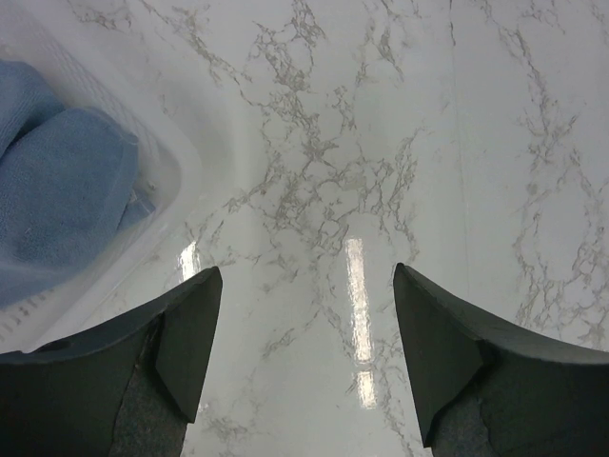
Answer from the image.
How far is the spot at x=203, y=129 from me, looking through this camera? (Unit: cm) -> Looks like 33.9 centimetres.
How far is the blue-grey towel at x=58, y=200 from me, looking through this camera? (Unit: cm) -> Looks like 27.1 centimetres.
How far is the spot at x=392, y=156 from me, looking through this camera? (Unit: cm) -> Looks like 36.7 centimetres.
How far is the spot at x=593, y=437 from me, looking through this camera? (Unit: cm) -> Looks like 5.0 centimetres.
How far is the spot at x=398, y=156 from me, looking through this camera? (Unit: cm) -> Looks like 36.8 centimetres.
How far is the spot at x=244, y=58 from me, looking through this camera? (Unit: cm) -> Looks like 34.2 centimetres.
